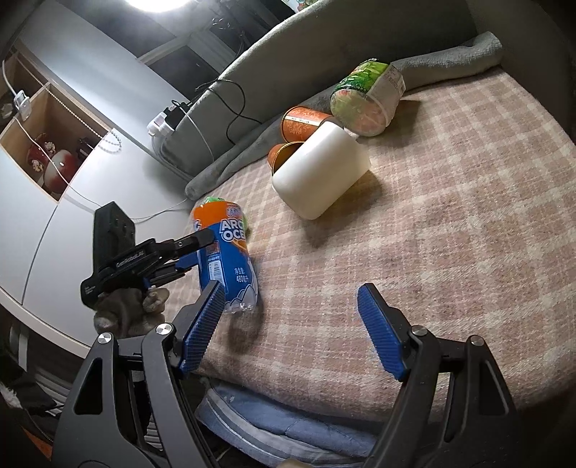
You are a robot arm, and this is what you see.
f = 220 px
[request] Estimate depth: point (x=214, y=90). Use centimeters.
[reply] Depth: 38.1 cm.
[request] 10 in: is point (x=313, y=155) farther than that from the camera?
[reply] Nope
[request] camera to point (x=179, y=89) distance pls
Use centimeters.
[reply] It's about 76.4 cm away.
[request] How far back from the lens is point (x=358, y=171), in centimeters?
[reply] Around 21.9 cm.
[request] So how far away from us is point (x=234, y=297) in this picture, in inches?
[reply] It's roughly 8.2 in from the lens.
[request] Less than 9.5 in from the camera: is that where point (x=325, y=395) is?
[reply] Yep
